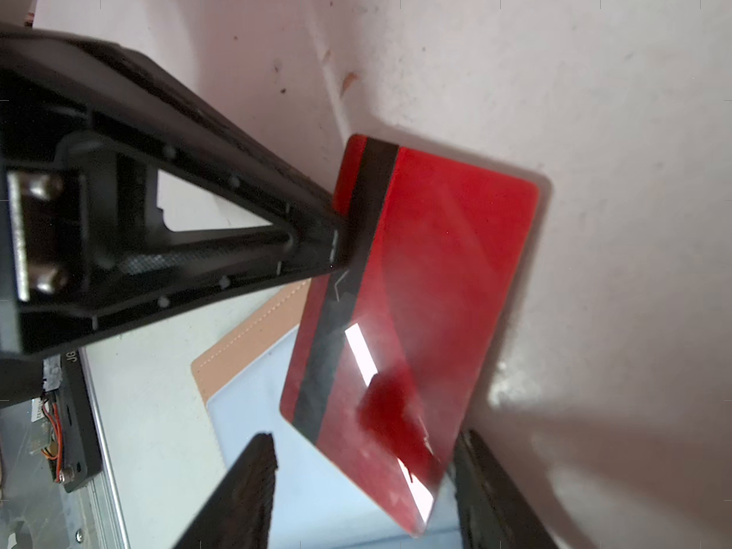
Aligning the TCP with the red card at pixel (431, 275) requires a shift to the right.
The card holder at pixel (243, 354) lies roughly 0.08 metres from the fingertips.
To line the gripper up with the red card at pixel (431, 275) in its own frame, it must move 0.03 metres up.
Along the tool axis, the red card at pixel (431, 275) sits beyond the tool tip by 0.02 metres.
